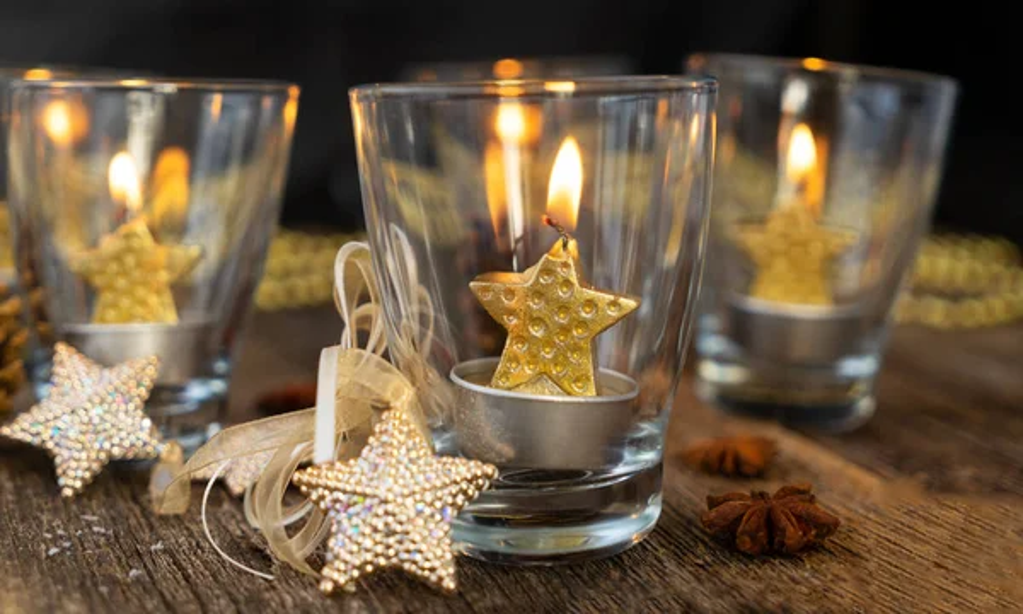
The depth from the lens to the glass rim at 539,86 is 34 cm.
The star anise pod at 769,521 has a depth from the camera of 37 cm.
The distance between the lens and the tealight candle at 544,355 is 36 cm.
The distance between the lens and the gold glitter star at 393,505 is 35 cm.
